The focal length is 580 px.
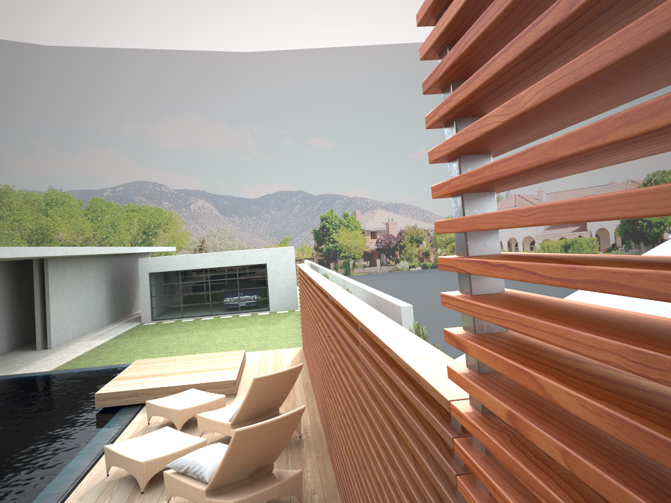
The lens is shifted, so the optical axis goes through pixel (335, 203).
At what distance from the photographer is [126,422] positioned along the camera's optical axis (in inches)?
298

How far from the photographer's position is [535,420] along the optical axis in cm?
93

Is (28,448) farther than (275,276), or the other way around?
(275,276)

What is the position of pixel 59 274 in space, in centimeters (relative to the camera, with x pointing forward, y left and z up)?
(2004, 956, -246)

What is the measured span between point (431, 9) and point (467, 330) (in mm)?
738

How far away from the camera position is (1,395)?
384 inches

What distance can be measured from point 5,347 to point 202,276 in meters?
8.42

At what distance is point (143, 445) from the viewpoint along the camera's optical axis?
577 centimetres

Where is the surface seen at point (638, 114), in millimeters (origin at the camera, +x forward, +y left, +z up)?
(599, -313, 92)

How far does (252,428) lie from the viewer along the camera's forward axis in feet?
14.2

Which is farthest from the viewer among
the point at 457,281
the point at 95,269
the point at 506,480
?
the point at 457,281

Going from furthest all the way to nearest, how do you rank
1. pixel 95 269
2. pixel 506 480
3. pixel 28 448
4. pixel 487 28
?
1. pixel 95 269
2. pixel 28 448
3. pixel 506 480
4. pixel 487 28

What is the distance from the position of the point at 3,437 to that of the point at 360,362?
6432mm

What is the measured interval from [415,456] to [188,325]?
22099 millimetres

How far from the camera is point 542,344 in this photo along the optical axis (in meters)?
1.11

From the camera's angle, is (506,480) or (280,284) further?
(280,284)

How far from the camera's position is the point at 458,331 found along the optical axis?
4.34ft

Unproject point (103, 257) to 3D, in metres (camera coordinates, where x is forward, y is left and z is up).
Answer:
(25.32, 10.13, -2.40)

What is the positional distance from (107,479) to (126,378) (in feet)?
12.1

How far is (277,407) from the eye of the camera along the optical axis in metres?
6.62

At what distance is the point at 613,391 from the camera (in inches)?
30.2

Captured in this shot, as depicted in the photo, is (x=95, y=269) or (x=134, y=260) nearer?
(x=95, y=269)

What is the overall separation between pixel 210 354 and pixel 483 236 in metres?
10.2
